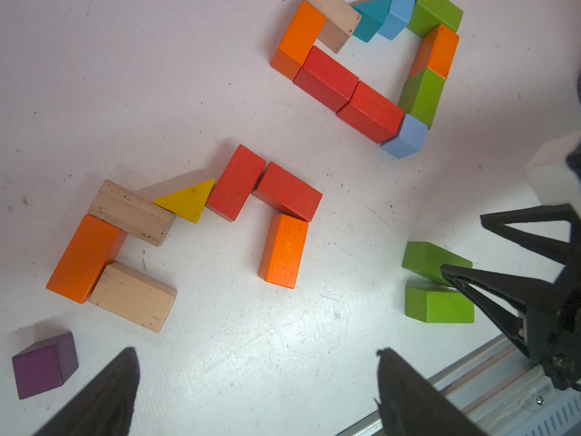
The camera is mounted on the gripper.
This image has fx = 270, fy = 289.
Q: Can you tell if the point at <535, 387> is more than 800 mm away from the camera?
[A] No [B] Yes
A: [A]
Q: In this image, is the purple cube seen at <44, 364> over 420 mm away from the camera?
[A] No [B] Yes
A: [A]
Q: How far from the purple cube seen at <44, 364> is the point at <427, 333>?
[A] 221 mm [B] 363 mm [C] 597 mm [D] 982 mm
A: [B]
Q: How much farther from the camera is the point at <427, 333> than the point at <158, 406>?
[A] 103 mm [B] 61 mm
A: [A]
Q: Would you say the point at <69, 415> or the point at <472, 143> is farther from the camera?
[A] the point at <472, 143> [B] the point at <69, 415>
A: [A]
Q: What's the distance from my viewpoint to the point at <466, 138>?
[A] 1142 mm [B] 648 mm [C] 368 mm [D] 209 mm
A: [C]
Q: Tell me the distance between the camera and the point at <537, 407>.
[A] 368 mm [B] 206 mm [C] 65 mm [D] 116 mm
A: [A]
